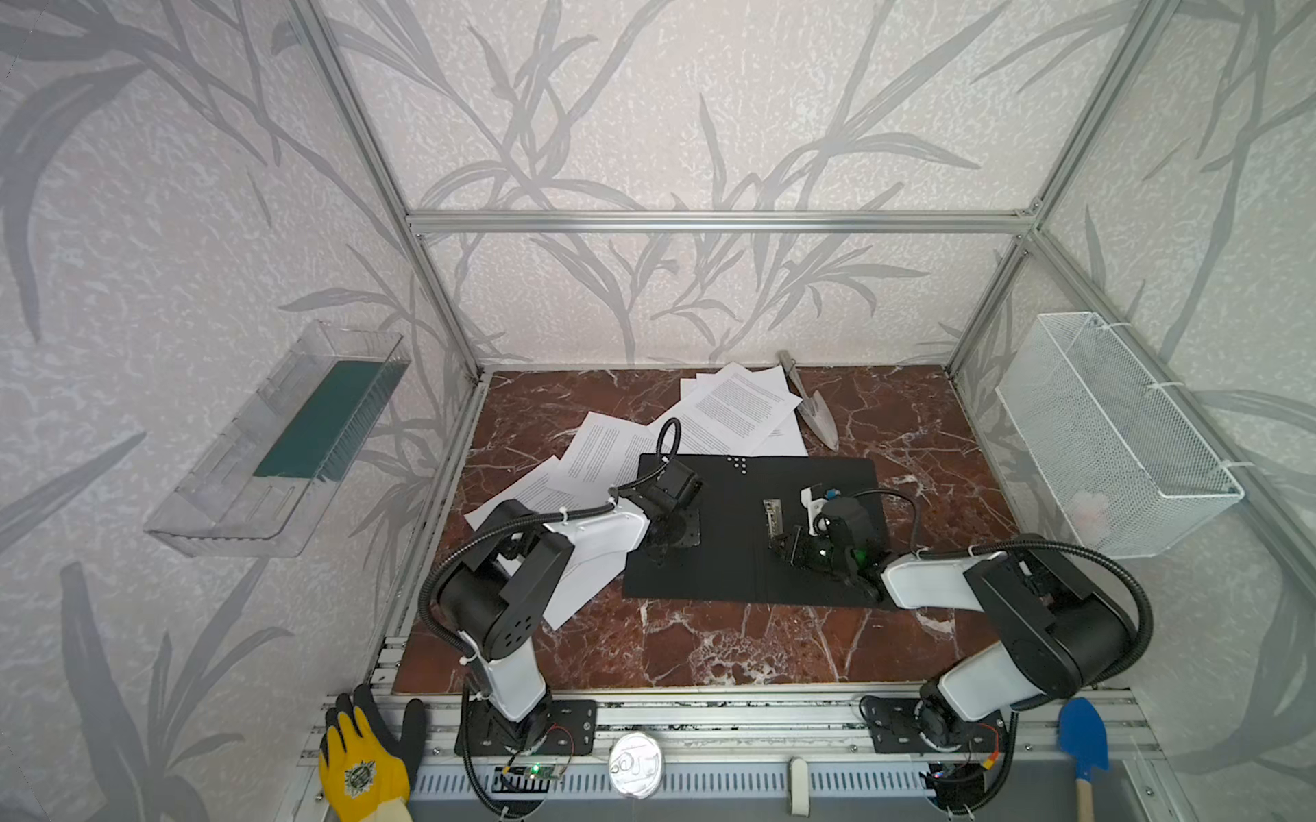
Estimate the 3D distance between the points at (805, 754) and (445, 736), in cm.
54.0
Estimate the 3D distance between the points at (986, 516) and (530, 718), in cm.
88.0
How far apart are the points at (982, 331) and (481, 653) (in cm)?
117.2
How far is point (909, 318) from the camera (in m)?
1.19
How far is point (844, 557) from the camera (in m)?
0.74
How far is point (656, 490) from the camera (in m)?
0.76
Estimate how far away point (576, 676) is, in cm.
80.3
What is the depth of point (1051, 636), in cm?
45.4
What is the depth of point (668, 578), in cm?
89.7
